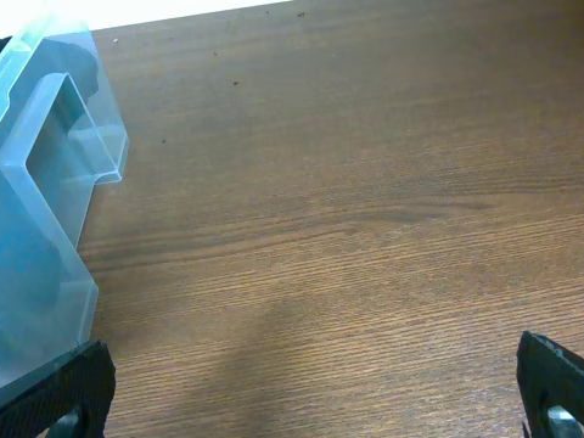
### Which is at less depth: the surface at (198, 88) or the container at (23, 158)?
The container at (23, 158).

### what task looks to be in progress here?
It's not clear; the gripper is open over a mostly bare wooden surface beside a blue plastic object.

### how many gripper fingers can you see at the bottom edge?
Two

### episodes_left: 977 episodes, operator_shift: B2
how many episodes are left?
977 episodes

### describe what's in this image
A wrist or gripper camera view of a brown wood-grain surface, with a translucent blue plastic object at the left and black gripper fingers in the bottom corners.

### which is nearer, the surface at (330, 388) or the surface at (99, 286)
The surface at (330, 388).

